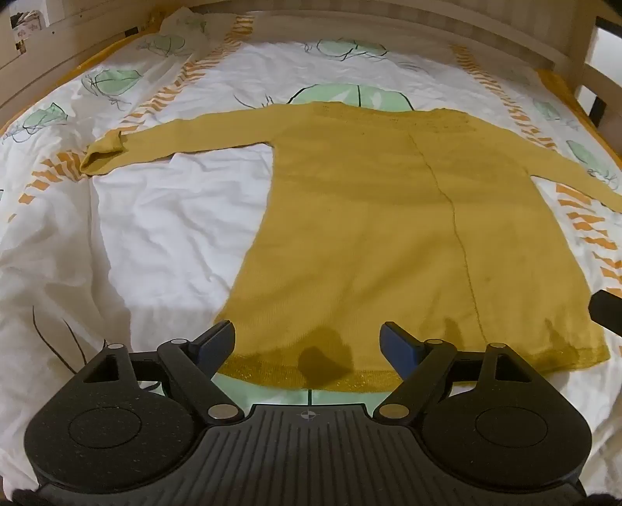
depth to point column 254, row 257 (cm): 25.5
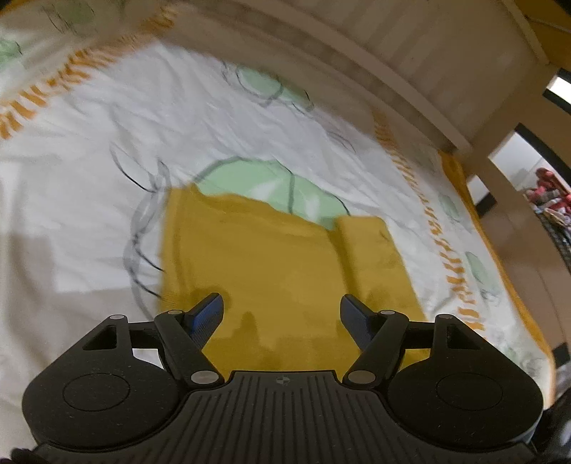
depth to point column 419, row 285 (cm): 39.3
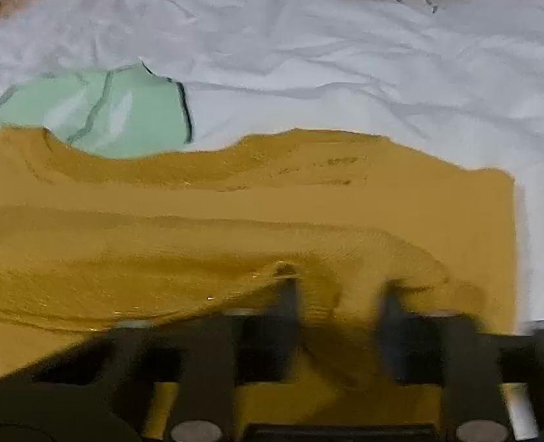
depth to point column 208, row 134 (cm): 27.4
